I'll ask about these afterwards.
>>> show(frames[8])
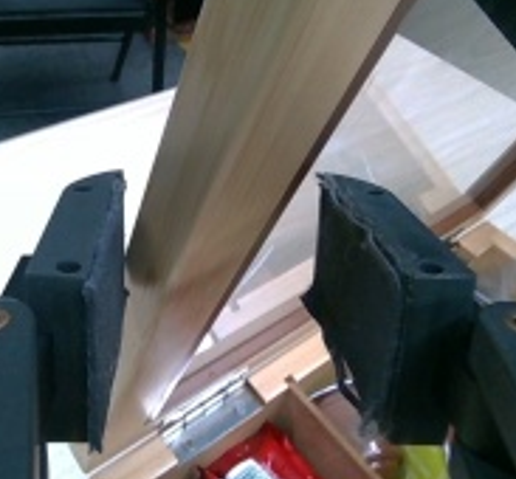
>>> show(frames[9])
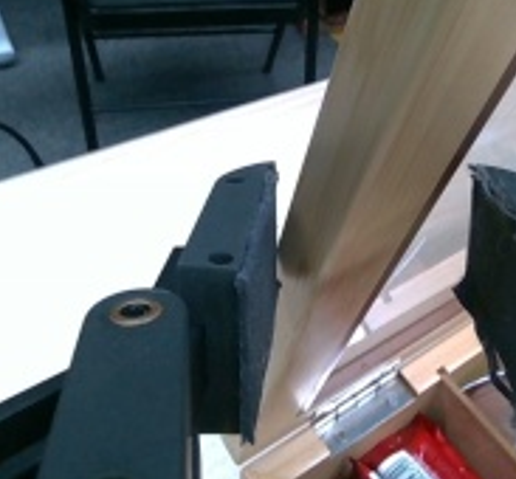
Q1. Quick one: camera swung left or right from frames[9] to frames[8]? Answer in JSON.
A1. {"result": "right"}

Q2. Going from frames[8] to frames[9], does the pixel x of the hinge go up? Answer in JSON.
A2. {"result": "yes"}

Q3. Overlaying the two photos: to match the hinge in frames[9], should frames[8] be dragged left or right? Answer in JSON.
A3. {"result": "right"}

